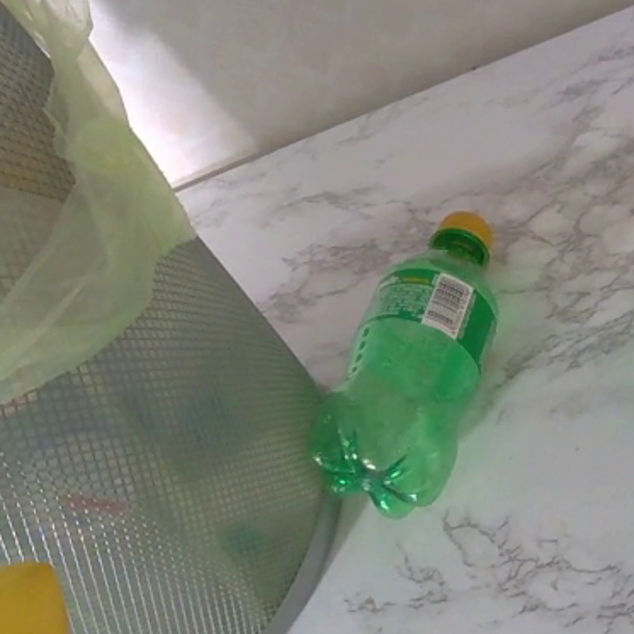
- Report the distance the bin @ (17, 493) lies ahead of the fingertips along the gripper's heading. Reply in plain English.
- Close to 80 mm.
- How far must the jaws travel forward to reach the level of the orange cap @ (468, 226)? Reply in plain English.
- It's 269 mm.
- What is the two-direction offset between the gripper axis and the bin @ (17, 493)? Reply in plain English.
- Shift 105 mm left and 43 mm down.
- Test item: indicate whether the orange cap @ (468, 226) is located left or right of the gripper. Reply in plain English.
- Right, that's it.
